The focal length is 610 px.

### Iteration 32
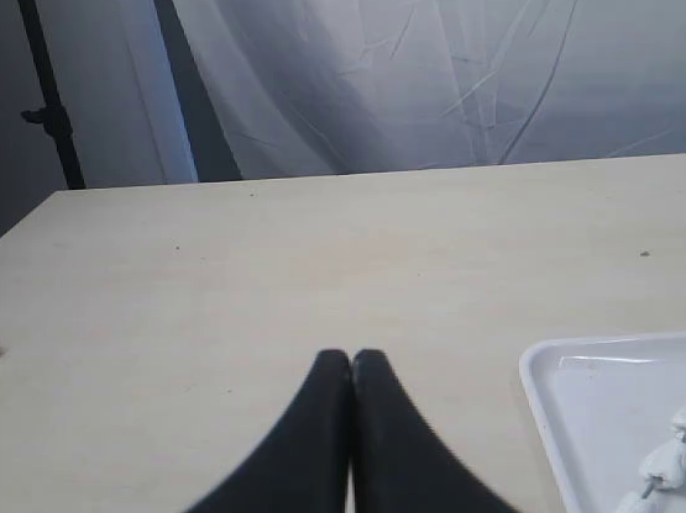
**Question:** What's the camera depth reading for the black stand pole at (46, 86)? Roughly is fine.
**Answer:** I'd estimate 0.79 m.

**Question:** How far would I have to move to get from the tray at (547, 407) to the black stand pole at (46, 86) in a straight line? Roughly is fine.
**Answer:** 0.74 m or so.

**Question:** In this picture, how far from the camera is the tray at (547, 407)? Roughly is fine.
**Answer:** 0.35 m or so.


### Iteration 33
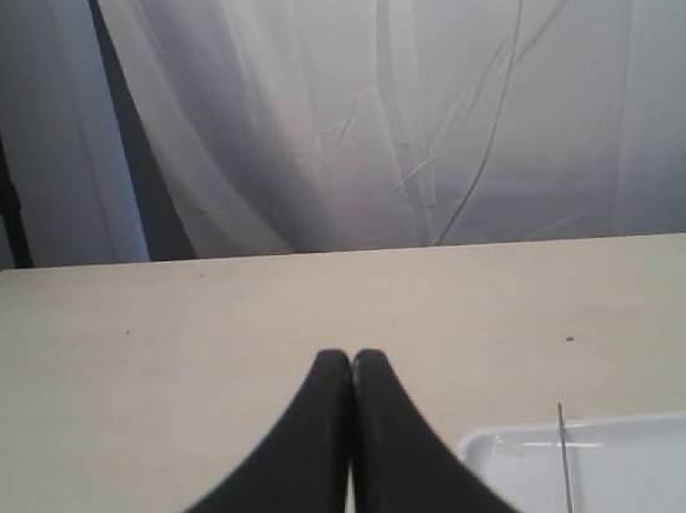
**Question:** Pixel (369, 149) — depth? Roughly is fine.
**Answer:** Maybe 0.84 m.

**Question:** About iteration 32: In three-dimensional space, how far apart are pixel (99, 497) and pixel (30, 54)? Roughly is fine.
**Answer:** They're about 0.71 m apart.

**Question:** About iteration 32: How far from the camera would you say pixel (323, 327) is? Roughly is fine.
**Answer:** Close to 0.45 m.

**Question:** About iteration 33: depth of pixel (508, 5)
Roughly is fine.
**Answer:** 0.74 m, roughly.

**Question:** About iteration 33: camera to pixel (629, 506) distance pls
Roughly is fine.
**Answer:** 0.37 m, roughly.

